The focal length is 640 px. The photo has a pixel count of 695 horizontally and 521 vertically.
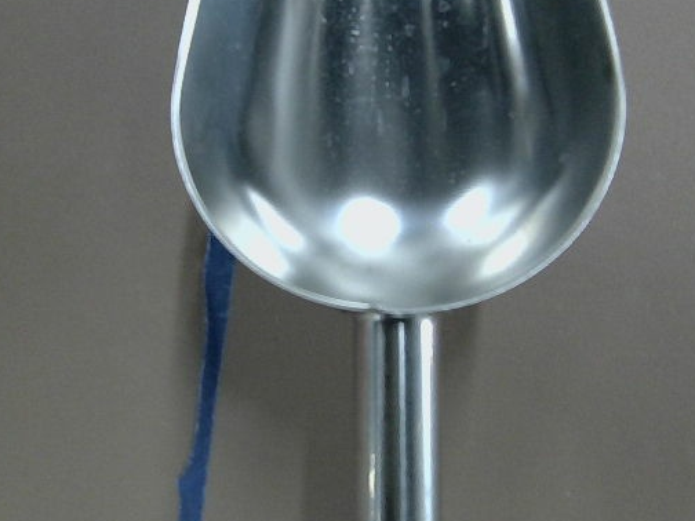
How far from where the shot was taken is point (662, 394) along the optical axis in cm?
20.7

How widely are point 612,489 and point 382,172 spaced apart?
133mm

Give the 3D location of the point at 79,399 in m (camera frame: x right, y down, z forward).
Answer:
(-0.089, 0.046, 0.209)

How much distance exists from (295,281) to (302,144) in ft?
0.12

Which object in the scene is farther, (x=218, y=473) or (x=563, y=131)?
(x=218, y=473)

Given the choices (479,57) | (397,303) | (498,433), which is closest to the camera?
(397,303)

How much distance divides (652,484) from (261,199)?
0.519 feet

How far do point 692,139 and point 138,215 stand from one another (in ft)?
0.60

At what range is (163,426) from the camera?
0.684 feet

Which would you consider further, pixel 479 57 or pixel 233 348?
pixel 233 348

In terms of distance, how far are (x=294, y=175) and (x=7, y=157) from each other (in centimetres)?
11.5

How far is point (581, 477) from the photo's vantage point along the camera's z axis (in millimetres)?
207

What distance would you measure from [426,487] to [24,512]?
146 mm

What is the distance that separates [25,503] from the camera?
0.21m

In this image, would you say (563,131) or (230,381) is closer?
(563,131)

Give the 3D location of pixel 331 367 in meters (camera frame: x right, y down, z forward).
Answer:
(-0.005, 0.035, 0.208)

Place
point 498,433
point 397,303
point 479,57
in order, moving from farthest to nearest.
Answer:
1. point 498,433
2. point 479,57
3. point 397,303

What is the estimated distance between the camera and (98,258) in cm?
21.0

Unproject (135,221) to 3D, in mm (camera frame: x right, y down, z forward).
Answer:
(-70, -13, 210)

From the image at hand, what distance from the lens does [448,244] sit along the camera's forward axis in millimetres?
154

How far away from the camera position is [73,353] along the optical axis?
209mm

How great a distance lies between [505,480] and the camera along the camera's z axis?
20.7cm

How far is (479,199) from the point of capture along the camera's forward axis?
6.22 inches
